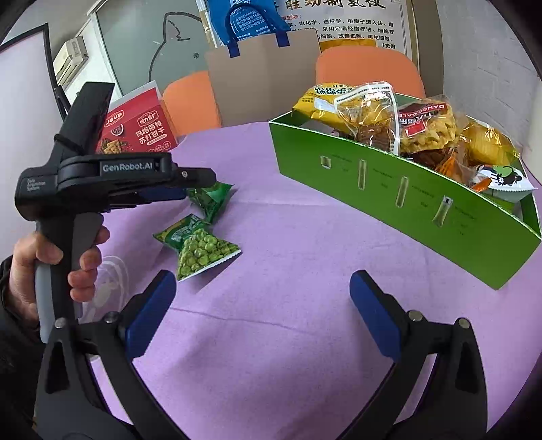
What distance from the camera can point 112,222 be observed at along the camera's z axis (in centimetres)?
26.1

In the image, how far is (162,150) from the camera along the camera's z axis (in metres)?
0.403

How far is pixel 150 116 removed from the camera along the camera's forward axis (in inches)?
13.78

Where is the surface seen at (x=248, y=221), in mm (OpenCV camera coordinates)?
(-13, 8, 199)

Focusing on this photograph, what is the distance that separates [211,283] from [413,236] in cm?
17.1

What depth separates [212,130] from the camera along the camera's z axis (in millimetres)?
426

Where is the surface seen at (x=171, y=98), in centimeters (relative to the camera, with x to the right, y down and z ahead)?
(-40.5, -51.7, 77.2)

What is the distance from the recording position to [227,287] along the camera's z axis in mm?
152

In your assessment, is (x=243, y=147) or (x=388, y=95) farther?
(x=243, y=147)

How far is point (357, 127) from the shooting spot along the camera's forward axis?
164 mm

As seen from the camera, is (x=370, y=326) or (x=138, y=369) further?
(x=138, y=369)

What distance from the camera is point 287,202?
8.10 inches

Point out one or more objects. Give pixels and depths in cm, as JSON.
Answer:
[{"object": "green box", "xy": [390, 190], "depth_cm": 13.4}]

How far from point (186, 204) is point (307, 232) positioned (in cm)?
15.2

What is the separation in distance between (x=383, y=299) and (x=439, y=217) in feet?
0.280

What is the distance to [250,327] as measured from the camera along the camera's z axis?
4.95 inches

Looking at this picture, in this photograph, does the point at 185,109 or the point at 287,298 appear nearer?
the point at 287,298

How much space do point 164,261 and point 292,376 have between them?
0.153 m
